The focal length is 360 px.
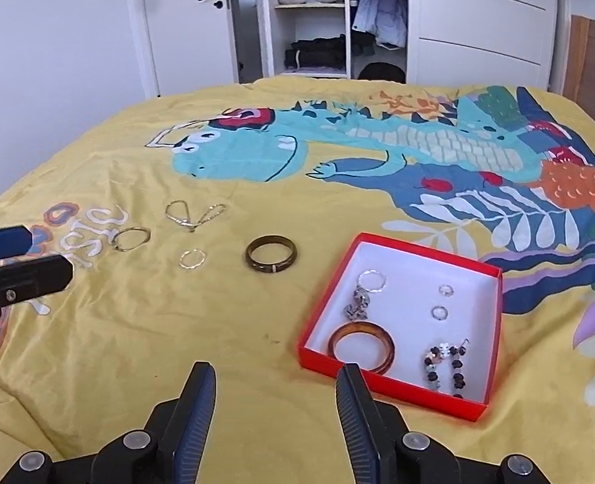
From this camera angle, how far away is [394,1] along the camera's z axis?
136.2 centimetres

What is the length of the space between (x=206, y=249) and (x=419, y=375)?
0.352 meters

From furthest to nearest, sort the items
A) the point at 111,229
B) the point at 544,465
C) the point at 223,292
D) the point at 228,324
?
the point at 111,229, the point at 223,292, the point at 228,324, the point at 544,465

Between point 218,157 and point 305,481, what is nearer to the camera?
point 305,481

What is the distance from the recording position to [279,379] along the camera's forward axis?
350 mm

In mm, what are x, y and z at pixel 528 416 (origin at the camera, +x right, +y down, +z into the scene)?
(246, 172, 286)

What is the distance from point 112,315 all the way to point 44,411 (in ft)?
0.525

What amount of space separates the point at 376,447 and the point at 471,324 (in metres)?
0.383

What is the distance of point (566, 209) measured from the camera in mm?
553

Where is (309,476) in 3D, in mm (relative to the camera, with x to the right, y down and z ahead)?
(14, 203, 267)

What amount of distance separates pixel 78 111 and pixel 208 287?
200.8 cm

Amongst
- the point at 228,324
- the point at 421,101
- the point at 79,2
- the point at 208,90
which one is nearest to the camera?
the point at 228,324

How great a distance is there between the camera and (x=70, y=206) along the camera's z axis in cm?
66.7

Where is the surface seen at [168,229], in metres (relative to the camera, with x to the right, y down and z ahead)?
(-0.216, -0.024, 0.581)

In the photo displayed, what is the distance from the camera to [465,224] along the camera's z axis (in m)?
0.546

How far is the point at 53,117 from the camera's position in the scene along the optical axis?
162.0 centimetres

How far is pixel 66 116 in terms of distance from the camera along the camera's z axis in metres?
1.723

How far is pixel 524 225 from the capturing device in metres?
0.543

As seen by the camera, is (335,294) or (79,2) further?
(79,2)

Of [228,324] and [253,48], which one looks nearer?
[228,324]

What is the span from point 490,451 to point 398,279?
25.3 centimetres

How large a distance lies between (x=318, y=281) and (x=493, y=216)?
1.136ft

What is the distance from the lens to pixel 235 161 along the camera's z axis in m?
0.772
